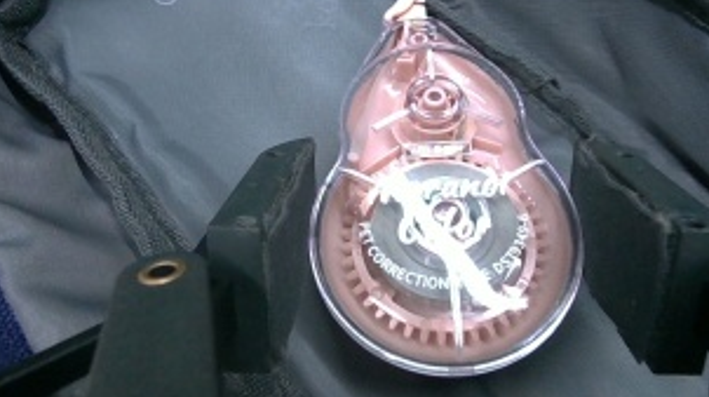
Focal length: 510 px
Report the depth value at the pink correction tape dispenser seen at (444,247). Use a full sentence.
In camera coordinates, the pink correction tape dispenser seen at (444,247) has a depth of 8.4 centimeters.
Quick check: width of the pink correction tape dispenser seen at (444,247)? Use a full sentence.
Edge to edge, the pink correction tape dispenser seen at (444,247) spans 5.3 centimeters.
